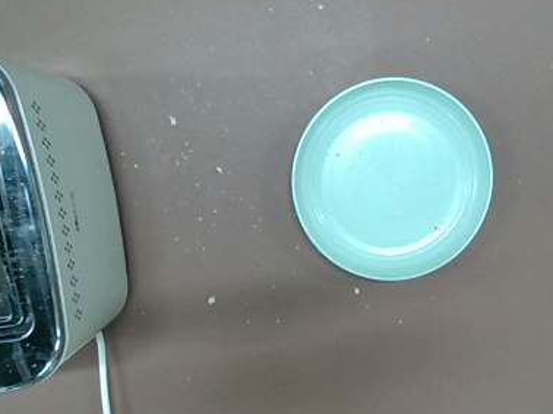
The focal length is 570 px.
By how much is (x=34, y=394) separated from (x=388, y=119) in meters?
0.467

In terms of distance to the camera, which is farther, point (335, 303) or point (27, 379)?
point (335, 303)

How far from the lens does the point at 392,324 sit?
0.587 meters

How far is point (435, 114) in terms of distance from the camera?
0.553 m

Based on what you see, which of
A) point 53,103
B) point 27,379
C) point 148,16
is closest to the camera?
point 27,379

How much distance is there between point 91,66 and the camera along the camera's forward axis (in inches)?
22.62

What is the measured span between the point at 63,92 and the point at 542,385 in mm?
560

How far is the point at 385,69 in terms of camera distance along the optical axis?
0.564m

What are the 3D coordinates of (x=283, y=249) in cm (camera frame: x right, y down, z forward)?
(0.8, 4.4, 58.5)

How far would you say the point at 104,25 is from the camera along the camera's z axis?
570mm

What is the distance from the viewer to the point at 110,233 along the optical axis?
54.0 cm

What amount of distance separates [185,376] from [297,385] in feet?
0.394

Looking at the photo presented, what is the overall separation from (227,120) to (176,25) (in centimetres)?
10.1

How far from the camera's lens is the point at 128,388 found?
0.605 metres

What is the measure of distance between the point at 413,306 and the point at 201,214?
0.789 feet

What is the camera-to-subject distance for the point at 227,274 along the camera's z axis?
0.589 meters

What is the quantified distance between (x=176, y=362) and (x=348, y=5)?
15.83 inches

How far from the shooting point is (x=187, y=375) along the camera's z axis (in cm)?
60.1

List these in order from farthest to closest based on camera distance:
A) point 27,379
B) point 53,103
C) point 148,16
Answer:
1. point 148,16
2. point 53,103
3. point 27,379

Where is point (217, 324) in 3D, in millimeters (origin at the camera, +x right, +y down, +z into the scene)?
(-61, 123, 594)

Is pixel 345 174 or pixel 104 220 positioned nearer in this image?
pixel 104 220

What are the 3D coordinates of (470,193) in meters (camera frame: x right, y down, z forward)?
(0.196, -0.013, 0.559)

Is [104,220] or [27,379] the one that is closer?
[27,379]
